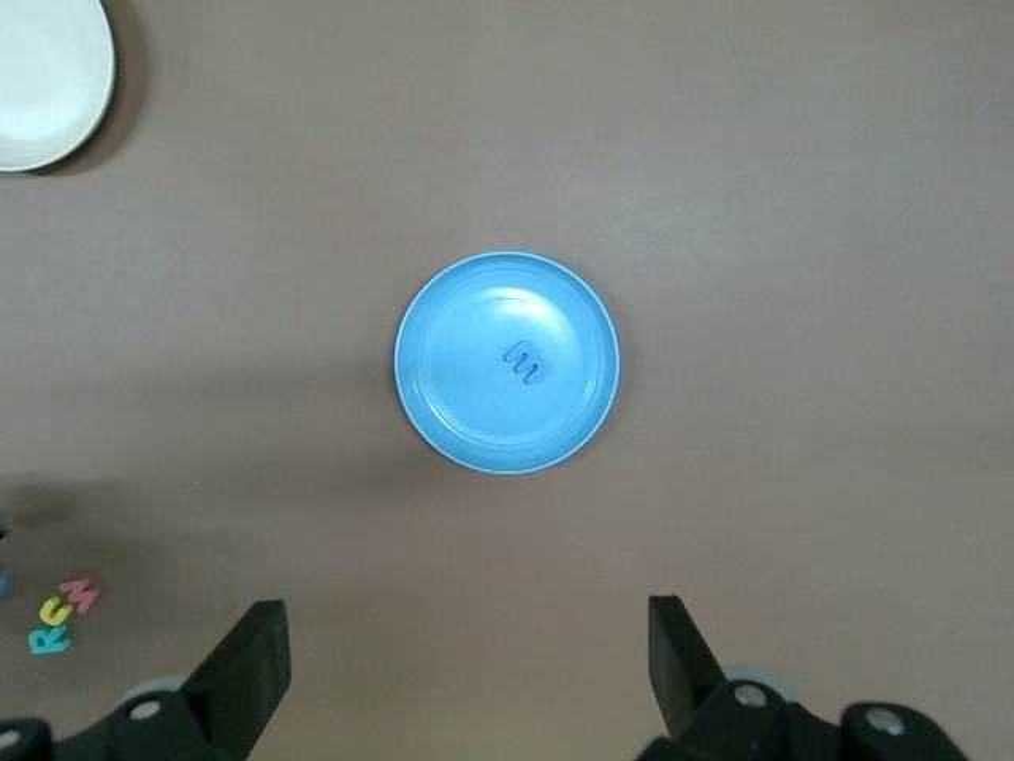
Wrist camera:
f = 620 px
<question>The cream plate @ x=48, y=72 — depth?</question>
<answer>It's 53.2 cm away.</answer>
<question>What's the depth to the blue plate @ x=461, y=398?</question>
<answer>56.3 cm.</answer>
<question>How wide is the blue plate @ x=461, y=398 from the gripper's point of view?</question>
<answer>About 19.9 cm across.</answer>
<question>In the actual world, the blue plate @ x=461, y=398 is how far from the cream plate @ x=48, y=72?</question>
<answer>Just about 46.1 cm.</answer>
